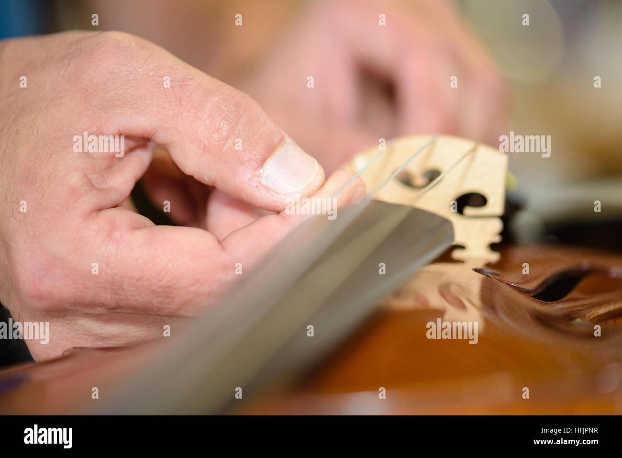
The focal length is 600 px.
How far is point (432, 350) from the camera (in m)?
0.105
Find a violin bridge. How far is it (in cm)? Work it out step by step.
Location: (445, 187)
Endpoints: (373, 147), (502, 223)
Size in pixels = sqrt((502 - 373)^2 + (223 - 147)^2) = 150 px
Actual size ≈ 3.8 cm
Depth = focal length * actual size / size in pixels = 600 * 3.8 / 150 = 15.2 cm
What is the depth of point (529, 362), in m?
0.102
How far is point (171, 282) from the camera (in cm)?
11.9
